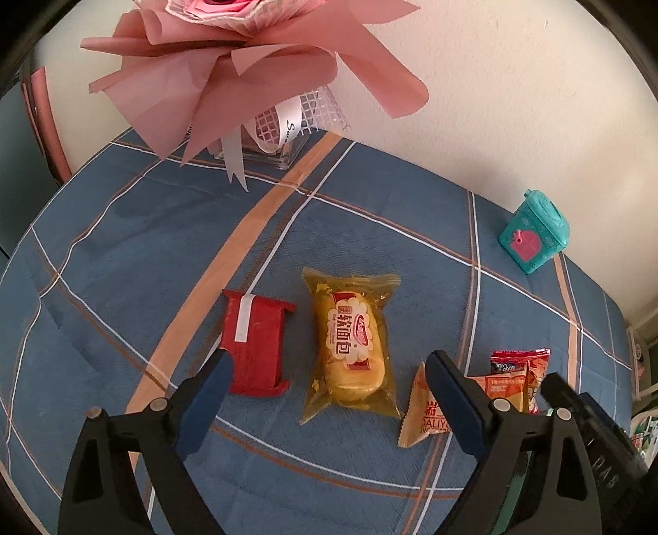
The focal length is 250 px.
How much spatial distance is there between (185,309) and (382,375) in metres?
0.153

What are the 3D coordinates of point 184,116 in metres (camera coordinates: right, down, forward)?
(-0.117, -0.135, 0.149)

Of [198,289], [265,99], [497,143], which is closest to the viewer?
[265,99]

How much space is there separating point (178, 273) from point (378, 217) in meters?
0.201

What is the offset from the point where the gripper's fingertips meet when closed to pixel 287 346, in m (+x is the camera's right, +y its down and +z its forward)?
(-0.029, 0.011, 0.047)

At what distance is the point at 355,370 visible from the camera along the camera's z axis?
14.1cm

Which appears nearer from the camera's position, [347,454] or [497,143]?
[347,454]

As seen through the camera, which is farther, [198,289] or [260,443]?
[198,289]

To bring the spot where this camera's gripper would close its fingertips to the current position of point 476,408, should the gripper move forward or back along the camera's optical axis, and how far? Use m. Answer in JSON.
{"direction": "back", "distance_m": 0.067}

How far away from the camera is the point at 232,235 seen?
0.711 ft

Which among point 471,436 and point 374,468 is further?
point 374,468

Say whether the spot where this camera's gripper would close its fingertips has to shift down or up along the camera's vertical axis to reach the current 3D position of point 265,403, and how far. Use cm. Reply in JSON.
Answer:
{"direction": "down", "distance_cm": 4.8}

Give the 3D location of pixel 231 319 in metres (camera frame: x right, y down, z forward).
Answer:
(-0.064, 0.025, 0.159)

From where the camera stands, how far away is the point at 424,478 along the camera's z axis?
0.457 ft

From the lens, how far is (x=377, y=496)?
0.130 meters

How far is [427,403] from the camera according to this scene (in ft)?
0.502

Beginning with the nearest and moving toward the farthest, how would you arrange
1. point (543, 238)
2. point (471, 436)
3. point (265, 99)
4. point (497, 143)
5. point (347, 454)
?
point (471, 436)
point (265, 99)
point (347, 454)
point (543, 238)
point (497, 143)

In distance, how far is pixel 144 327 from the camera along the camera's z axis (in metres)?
0.162

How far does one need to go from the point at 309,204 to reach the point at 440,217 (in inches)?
6.09

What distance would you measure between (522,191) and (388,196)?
0.239 metres

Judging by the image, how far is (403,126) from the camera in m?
0.298

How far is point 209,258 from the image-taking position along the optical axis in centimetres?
20.2

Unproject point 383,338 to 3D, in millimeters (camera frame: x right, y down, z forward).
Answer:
(37, 37, 163)

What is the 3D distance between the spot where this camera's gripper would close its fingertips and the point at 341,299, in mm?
39

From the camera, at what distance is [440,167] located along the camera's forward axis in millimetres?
324

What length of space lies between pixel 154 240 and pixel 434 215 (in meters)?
0.304

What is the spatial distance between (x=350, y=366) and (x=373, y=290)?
5.9 centimetres
